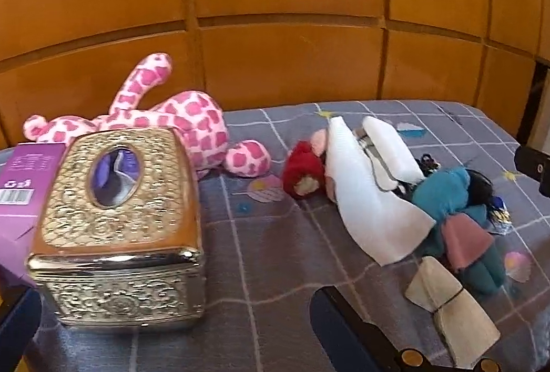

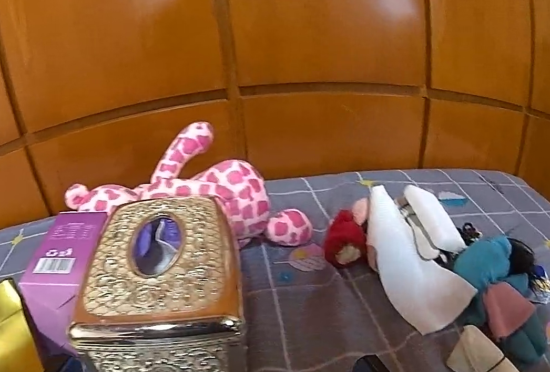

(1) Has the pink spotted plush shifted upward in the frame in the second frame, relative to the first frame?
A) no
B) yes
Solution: A)
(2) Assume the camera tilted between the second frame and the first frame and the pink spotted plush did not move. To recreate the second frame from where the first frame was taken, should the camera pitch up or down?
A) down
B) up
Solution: B)
